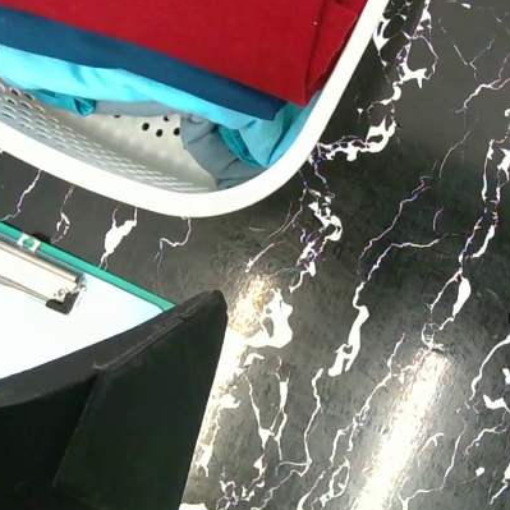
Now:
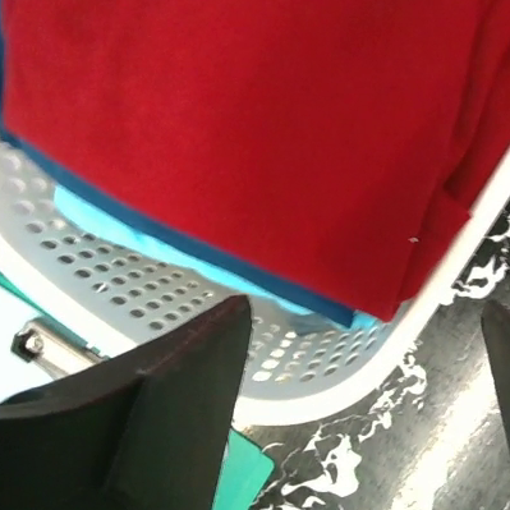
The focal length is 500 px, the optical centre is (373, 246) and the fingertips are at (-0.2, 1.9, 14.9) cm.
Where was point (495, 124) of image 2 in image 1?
out of view
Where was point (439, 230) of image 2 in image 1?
[335, 26]
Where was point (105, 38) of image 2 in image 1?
out of view
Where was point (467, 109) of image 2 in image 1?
out of view
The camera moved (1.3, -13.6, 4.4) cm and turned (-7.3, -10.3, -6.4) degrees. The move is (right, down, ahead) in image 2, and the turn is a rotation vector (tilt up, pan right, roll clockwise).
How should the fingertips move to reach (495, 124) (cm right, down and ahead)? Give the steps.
Match in image 1: out of view, so can't triangulate
Depth: about 19.6 cm
Right of the camera = (x - centre x) * depth / focal length = (495 - 373) * 19.6 / 500 = 4.8 cm
Down from the camera = (y - centre y) * depth / focal length = (124 - 246) * 19.6 / 500 = -4.8 cm
From the fingertips = (right, down, depth) - fingertips = (4.8, -4.8, 19.6) - (-0.2, 1.9, 14.9) = (5.0, -6.7, 4.7) cm
Between the fingers? no
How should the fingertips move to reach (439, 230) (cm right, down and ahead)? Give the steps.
Match in image 1: (335, 26)
Lens distortion: small
Corrected for the turn = (335, 26) rotated by (7.3, 10.3, 6.4) degrees = (456, -55)
Disparity in y = -55 - 230 = -285 px
Pixels from centre = -55 - 246 = -301 px
Depth = (focal length * move down - pixels from centre * move ahead) / disparity = (500 * (-13.6) - (-301) * 4.4) / (-285) = (-6800 - (-1324.4)) / (-285) = -5475.6 / (-285) = 19.2 cm
Right of the camera = (x - centre x) * depth / focal length = (439 - 373) * 19.2 / 500 = 2.5 cm
Down from the camera = (y - centre y) * depth / focal length = (230 - 246) * 19.2 / 500 = -0.6 cm
From the fingertips = (right, down, depth) - fingertips = (2.5, -0.6, 19.2) - (-0.2, 1.9, 14.9) = (2.7, -2.5, 4.3) cm
Between the fingers? no
